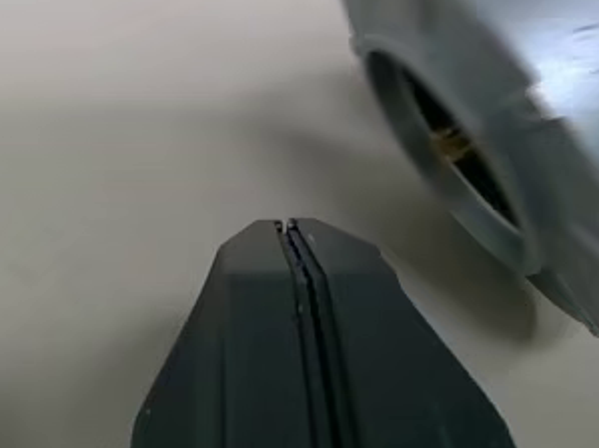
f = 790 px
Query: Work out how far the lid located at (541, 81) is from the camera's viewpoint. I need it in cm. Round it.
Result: ~12 cm.
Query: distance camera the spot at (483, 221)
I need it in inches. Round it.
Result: ~7 in.
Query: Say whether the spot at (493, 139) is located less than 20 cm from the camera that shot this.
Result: Yes.
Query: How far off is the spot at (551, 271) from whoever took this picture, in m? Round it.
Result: ~0.15 m.
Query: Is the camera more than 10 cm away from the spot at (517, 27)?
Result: Yes.
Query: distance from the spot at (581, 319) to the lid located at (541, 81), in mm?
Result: ~53 mm.
